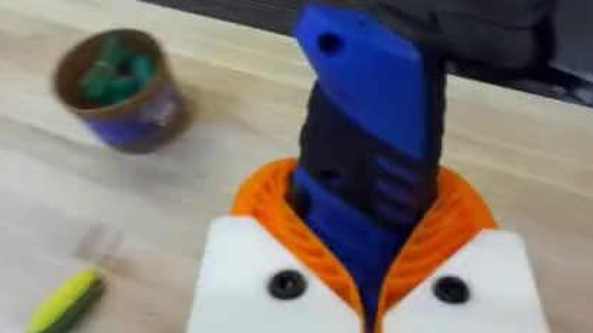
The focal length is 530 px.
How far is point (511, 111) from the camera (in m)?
0.689
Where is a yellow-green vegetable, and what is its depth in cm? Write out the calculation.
Pixel: (74, 297)
Opposite edges: (49, 296), (74, 322)
Span in pixels = sqrt((74 - 49)^2 + (322 - 296)^2) = 36 px
Real span ≈ 3.7 cm
Distance from the camera = focal length * real span / span in pixels = 530 * 3.7 / 36 = 54.5 cm
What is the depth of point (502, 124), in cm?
67.9
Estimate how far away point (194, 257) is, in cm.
59.5
